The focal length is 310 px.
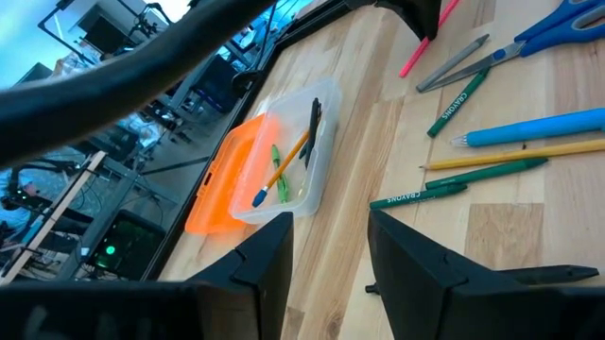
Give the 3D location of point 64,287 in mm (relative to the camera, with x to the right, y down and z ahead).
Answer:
(-28, 13, 35)

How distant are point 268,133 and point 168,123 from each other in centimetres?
371.4

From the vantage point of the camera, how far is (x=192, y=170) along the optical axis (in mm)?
3302

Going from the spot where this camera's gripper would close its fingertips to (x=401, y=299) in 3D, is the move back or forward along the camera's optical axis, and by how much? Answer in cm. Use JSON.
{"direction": "back", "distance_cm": 3.1}

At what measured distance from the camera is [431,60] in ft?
1.196

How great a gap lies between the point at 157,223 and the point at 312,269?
3.078 meters

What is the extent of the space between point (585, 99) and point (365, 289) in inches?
8.71

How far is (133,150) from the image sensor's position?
3.629 metres

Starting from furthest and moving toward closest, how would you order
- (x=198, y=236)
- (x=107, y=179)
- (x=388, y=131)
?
(x=107, y=179), (x=198, y=236), (x=388, y=131)

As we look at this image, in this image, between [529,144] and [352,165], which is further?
[352,165]

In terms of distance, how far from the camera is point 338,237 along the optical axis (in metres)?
0.311

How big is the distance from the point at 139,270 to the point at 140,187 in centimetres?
87.8

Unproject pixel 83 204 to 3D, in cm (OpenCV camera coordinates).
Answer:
(-194.7, 27.6, 267.3)

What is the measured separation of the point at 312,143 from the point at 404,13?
19.5 cm

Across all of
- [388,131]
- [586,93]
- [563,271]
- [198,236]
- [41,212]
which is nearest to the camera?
[563,271]

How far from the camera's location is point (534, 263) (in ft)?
0.627

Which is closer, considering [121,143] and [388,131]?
[388,131]

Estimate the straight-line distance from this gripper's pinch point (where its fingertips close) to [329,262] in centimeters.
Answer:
20.5

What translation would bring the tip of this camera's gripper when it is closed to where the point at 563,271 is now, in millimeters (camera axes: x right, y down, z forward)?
(139, 37, 64)

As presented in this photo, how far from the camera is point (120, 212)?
2.568 meters

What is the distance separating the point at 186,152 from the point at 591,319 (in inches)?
157.82

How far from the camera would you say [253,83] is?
0.730 metres

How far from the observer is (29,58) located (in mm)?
3052

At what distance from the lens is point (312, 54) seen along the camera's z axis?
2.059ft

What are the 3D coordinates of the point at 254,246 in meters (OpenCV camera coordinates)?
(-0.012, 0.018, 0.076)

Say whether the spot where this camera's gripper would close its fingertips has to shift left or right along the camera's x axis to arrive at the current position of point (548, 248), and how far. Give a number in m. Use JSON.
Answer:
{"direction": "right", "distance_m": 0.143}
